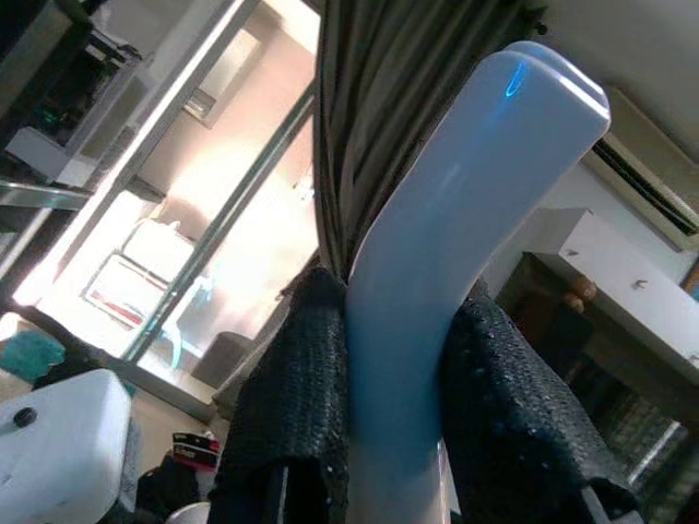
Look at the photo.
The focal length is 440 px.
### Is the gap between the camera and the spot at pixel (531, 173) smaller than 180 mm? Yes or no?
Yes

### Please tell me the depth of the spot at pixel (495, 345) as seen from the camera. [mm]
67

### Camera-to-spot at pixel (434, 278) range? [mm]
76

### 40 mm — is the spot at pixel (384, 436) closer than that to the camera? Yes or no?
No

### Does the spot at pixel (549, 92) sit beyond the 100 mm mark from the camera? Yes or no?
No

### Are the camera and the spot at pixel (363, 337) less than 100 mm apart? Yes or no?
Yes

